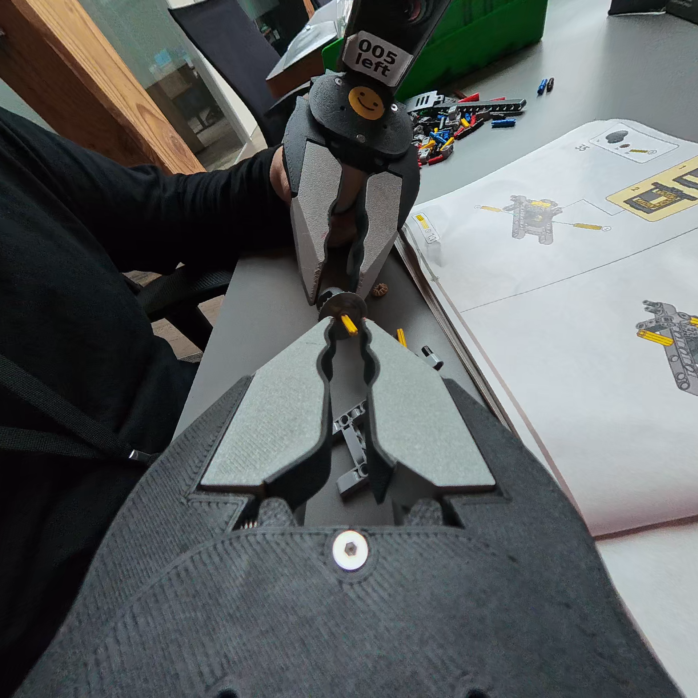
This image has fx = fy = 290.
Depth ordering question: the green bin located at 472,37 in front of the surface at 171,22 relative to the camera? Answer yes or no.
yes
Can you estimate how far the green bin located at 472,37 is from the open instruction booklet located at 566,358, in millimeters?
475 millimeters
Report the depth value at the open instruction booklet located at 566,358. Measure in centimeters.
14.4 centimeters
